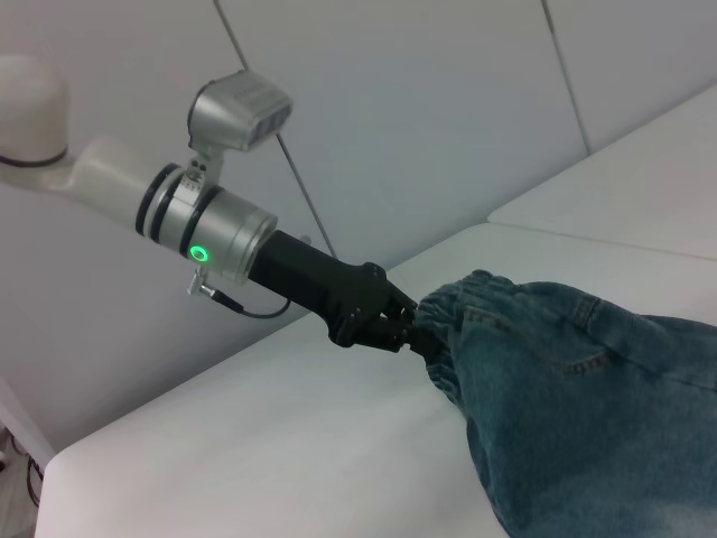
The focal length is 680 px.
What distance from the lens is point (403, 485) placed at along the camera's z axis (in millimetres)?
451

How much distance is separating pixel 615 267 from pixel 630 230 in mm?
82

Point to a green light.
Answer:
(199, 254)

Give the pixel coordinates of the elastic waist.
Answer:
(459, 315)

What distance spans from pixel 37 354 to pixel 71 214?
6.55 inches

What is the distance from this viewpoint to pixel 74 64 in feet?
2.369

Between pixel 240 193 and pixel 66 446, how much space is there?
1.195 ft

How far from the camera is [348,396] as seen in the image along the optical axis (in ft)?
1.973

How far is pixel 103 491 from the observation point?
0.631 m

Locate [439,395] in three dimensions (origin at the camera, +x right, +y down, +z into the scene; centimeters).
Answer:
(5.9, 9.9, 54.0)

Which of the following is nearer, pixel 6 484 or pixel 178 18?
pixel 178 18

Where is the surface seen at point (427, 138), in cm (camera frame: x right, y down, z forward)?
(7.9, -16.9, 86.8)

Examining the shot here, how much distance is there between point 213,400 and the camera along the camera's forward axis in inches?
28.36

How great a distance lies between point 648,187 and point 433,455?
0.457 meters

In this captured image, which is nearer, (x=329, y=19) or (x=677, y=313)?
(x=677, y=313)

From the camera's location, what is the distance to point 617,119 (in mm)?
964

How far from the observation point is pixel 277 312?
0.860m

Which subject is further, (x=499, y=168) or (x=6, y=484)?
(x=6, y=484)

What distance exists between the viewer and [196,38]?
2.474ft
